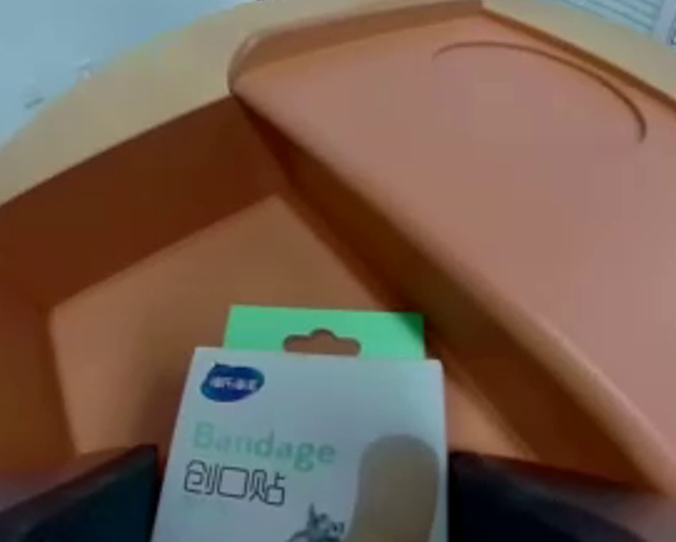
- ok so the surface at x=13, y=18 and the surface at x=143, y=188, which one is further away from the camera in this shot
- the surface at x=13, y=18
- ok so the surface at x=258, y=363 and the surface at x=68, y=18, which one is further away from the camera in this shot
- the surface at x=68, y=18
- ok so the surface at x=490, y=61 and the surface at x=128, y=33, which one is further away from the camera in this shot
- the surface at x=128, y=33
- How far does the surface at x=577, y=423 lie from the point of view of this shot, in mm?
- 70 millimeters
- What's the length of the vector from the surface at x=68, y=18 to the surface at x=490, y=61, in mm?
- 1740 millimeters
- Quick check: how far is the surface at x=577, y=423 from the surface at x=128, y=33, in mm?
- 1814 millimeters
